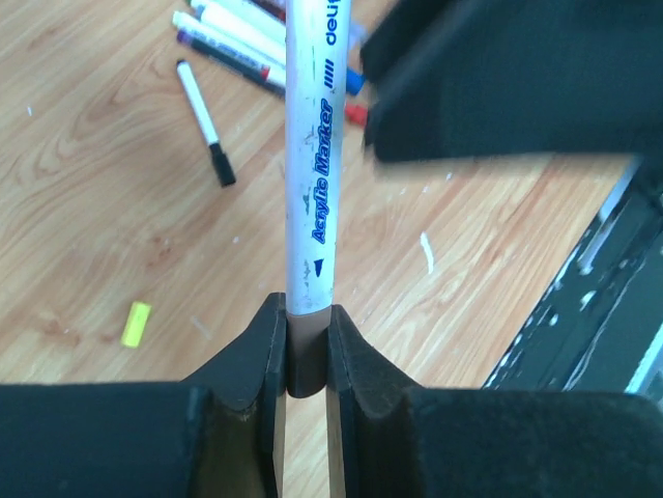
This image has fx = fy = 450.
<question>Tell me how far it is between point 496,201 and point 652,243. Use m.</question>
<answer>approximately 0.178 metres</answer>
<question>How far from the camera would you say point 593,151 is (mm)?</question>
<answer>approximately 75 millimetres</answer>
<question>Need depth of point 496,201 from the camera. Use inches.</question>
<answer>approximately 16.2 inches</answer>
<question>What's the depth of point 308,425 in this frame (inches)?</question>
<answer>approximately 13.3 inches</answer>
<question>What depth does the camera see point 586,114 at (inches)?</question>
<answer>approximately 2.8 inches</answer>
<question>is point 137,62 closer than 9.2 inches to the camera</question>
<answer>no</answer>
